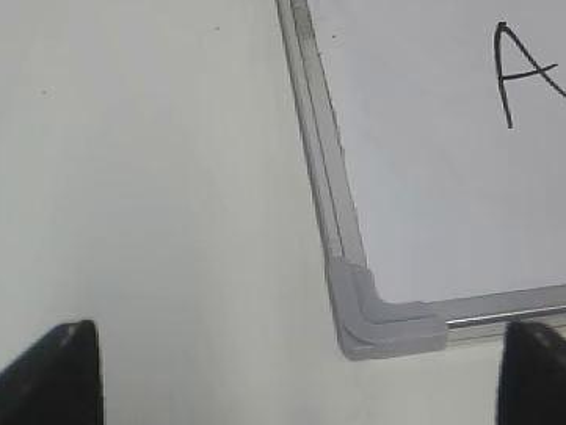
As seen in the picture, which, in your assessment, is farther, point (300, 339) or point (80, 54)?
point (80, 54)

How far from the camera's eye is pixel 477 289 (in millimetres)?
376

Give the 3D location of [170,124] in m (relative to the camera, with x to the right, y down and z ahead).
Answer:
(-0.067, -0.052, 0.453)

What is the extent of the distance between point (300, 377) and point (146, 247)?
108 millimetres

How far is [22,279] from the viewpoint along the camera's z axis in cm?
39.9

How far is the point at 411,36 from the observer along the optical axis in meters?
0.47

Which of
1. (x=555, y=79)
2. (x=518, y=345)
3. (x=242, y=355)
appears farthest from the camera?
(x=555, y=79)

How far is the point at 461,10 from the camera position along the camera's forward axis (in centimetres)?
48.5

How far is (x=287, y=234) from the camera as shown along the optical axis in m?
0.41

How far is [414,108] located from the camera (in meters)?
0.44

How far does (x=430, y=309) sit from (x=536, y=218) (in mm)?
78

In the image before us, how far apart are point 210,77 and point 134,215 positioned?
107mm

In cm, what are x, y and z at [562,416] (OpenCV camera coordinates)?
(3.4, 2.5, 9.6)

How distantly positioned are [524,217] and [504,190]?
0.73 inches

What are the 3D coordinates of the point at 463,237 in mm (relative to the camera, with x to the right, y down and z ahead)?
(91, 12, 392)

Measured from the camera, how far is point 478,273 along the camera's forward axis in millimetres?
380

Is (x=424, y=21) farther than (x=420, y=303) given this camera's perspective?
Yes

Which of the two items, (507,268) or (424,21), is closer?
(507,268)

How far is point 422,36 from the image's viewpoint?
0.47m

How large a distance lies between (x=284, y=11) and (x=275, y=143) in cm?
10.7

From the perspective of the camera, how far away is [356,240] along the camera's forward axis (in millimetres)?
395

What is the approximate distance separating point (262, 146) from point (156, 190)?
0.215ft

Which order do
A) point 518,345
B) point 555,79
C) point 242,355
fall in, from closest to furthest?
point 518,345, point 242,355, point 555,79
